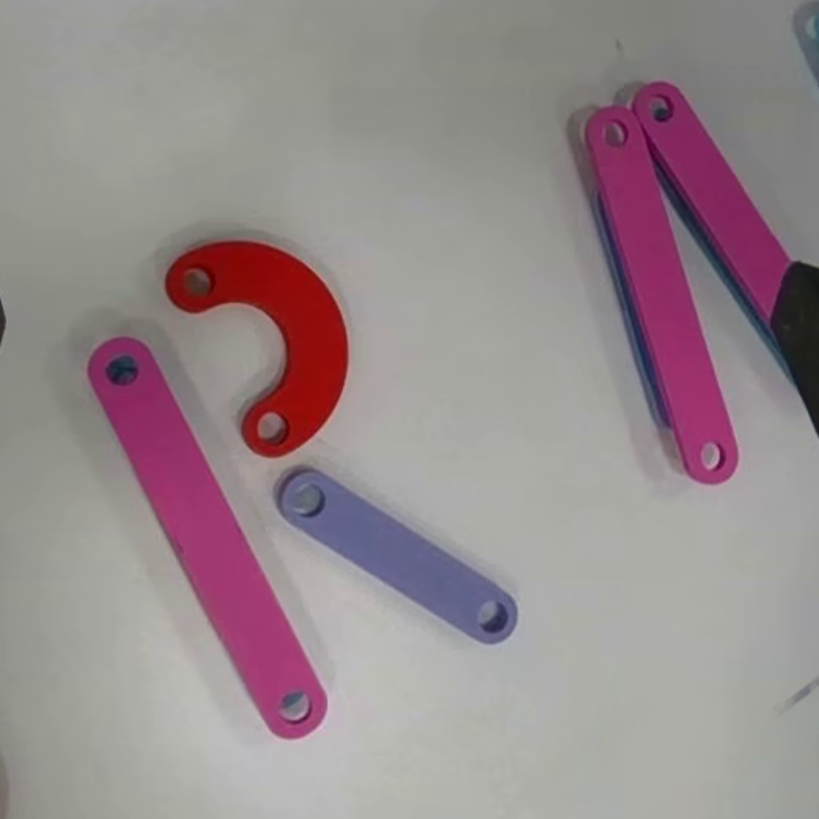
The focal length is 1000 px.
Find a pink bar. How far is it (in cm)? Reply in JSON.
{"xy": [124, 374], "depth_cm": 29.7}
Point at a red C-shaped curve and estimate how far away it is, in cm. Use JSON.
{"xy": [248, 274], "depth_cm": 30.7}
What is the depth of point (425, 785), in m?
0.314
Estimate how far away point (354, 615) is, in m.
0.313
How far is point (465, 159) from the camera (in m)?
0.331
